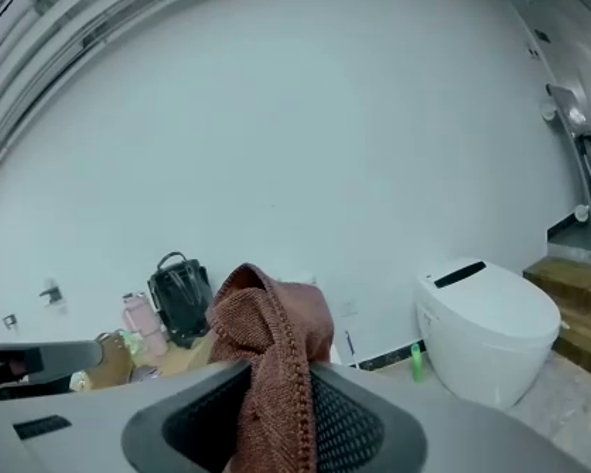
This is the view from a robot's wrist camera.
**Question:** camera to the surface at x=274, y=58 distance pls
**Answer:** Somewhere near 94.9 cm.

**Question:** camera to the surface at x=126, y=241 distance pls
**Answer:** Somewhere near 94.8 cm.

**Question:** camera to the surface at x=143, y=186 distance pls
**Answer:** Somewhere near 94.4 cm.

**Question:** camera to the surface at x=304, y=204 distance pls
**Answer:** Somewhere near 99.9 cm.

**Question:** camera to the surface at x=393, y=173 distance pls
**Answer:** Somewhere near 100.3 cm.

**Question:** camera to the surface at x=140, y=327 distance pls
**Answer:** Somewhere near 62.7 cm.

